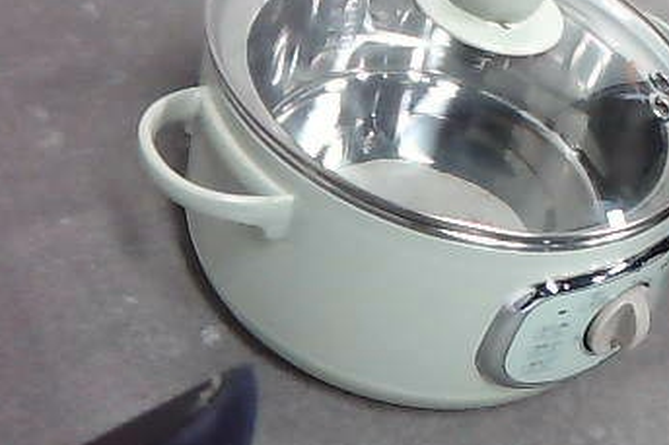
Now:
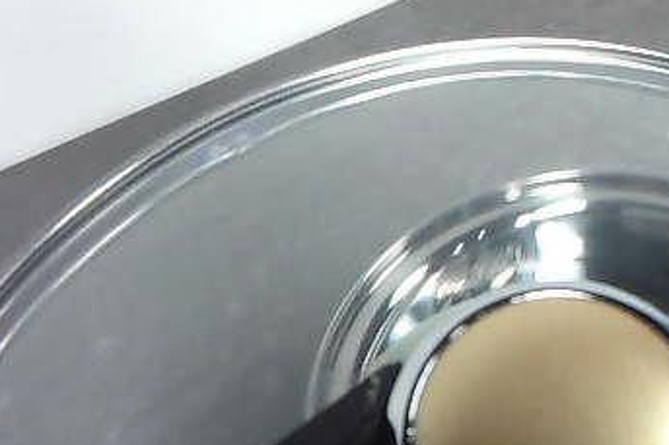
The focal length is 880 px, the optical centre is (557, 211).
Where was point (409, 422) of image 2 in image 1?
moved
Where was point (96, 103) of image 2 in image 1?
out of view
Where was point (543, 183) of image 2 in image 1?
out of view
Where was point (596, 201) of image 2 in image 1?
out of view
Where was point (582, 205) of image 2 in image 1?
out of view
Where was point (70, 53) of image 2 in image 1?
out of view
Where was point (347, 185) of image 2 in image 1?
out of view
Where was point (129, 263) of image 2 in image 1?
out of view
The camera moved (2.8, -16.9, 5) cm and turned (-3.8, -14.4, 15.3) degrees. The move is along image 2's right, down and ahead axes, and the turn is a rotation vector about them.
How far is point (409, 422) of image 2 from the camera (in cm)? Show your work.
Match in image 1: it moved, so can't triangulate
Estimated depth ~ 10.7 cm
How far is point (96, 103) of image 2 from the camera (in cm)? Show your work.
Match in image 1: out of view, so can't triangulate
Estimated depth ~ 70.1 cm
